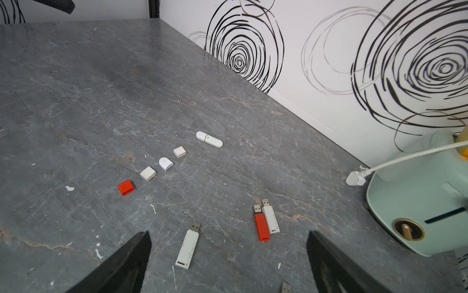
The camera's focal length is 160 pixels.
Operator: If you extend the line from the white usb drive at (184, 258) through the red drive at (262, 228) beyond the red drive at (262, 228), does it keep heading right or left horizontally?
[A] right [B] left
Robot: [A]
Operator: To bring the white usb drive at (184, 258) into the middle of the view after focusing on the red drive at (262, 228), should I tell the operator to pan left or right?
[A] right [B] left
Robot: [B]
